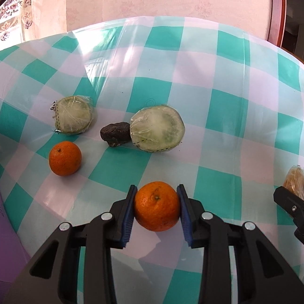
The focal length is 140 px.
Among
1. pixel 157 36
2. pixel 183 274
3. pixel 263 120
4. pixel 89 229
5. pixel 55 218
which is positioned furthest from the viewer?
pixel 157 36

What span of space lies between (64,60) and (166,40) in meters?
0.200

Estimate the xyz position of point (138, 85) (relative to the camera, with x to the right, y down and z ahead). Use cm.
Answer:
(-2.1, -9.7, 19.6)

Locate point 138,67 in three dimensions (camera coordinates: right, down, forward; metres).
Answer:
(-0.022, -0.128, 0.194)

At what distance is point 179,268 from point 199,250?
0.078ft

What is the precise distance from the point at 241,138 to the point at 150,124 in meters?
0.122

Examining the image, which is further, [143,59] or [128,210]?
[143,59]

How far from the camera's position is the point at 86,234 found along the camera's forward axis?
66 mm

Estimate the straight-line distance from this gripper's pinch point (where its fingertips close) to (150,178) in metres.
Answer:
0.023

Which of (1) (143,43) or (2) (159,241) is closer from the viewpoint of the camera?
(2) (159,241)

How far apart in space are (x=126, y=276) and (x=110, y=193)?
0.271 feet

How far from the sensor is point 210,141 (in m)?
0.175

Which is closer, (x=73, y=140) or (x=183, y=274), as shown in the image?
(x=183, y=274)

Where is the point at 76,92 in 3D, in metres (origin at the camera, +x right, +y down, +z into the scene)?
(-0.136, -0.107, 0.217)

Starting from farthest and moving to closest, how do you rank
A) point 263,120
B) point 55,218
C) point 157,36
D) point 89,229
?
point 157,36 → point 263,120 → point 55,218 → point 89,229

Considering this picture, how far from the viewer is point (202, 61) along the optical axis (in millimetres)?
168

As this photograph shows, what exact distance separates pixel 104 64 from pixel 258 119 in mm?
260

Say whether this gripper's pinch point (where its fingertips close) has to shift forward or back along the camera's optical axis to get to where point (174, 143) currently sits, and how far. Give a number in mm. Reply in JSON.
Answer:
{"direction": "forward", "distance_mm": 24}

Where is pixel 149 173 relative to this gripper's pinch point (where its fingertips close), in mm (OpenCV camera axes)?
(-8, -13, 24)

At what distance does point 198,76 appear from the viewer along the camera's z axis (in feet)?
0.566

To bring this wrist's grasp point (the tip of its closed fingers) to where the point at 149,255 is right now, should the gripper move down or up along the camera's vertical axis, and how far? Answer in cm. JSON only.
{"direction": "down", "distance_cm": 5.0}

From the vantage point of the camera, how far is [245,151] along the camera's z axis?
0.163m

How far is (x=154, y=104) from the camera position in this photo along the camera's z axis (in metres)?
0.192

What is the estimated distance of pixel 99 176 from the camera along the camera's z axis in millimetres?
151

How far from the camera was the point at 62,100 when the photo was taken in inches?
6.90

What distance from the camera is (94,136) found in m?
0.193

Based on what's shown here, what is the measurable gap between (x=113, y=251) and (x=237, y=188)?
14.2 cm
